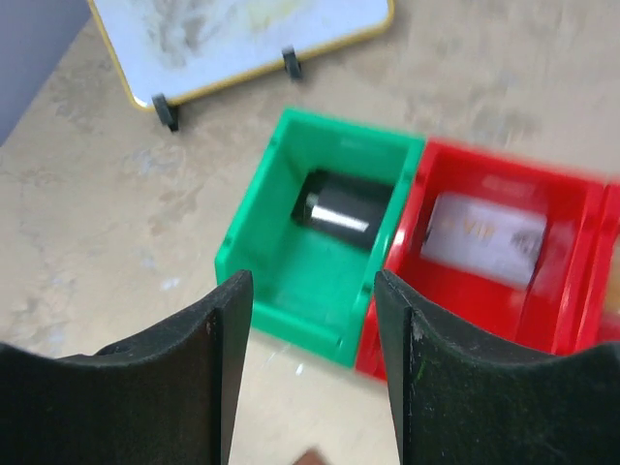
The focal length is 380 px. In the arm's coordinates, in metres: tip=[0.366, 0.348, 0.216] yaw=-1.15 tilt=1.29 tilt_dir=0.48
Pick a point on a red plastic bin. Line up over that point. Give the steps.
Red plastic bin: pixel (535, 317)
Where the gripper would land: (349, 327)
Offset right in the image: about 0.129 m
Offset up in the image: about 0.008 m
Image right, in the arm's axes = (cos(yaw), sin(yaw)) = (cos(-1.15), sin(-1.15)) = (0.408, -0.913)
Image up, in the arm's axes = (-sin(yaw), cos(yaw)) = (0.913, 0.408)
Move = offset right * image right + offset up * image up = 0.129 * (0.408, -0.913) + 0.008 * (0.913, 0.408) = (0.060, -0.115) m
Target = tip + move = (0.366, 0.348) + (0.060, -0.115) = (0.426, 0.233) m
Length of the move = sqrt(0.060^2 + (-0.115)^2) = 0.130 m
Lined up already (within 0.02 m)? 0.130 >= 0.02, so no
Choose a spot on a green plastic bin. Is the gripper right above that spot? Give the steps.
Green plastic bin: pixel (313, 278)
Where the gripper would land: (349, 327)
Offset right in the image: about -0.039 m
Offset up in the image: about 0.056 m
Image right, in the arm's axes = (cos(yaw), sin(yaw)) = (cos(-1.15), sin(-1.15)) = (0.408, -0.913)
Image up, in the arm's axes = (-sin(yaw), cos(yaw)) = (0.913, 0.408)
Move = offset right * image right + offset up * image up = -0.039 * (0.408, -0.913) + 0.056 * (0.913, 0.408) = (0.035, 0.058) m
Target = tip + move = (0.366, 0.348) + (0.035, 0.058) = (0.401, 0.406) m
Length of the move = sqrt(0.035^2 + 0.058^2) = 0.068 m
Lined up (within 0.02 m)? 0.068 >= 0.02, so no
